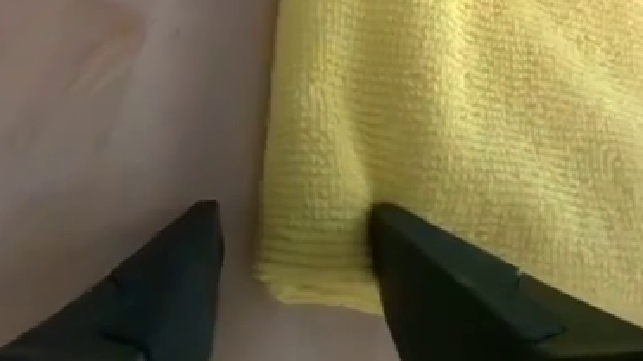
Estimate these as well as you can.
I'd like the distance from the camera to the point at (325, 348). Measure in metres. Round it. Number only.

0.11

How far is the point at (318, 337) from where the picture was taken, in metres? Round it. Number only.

0.11

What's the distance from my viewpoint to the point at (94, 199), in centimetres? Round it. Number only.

9

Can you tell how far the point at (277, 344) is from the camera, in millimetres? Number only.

102

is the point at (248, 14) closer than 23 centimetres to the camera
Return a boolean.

True

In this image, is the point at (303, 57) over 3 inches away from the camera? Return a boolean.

True

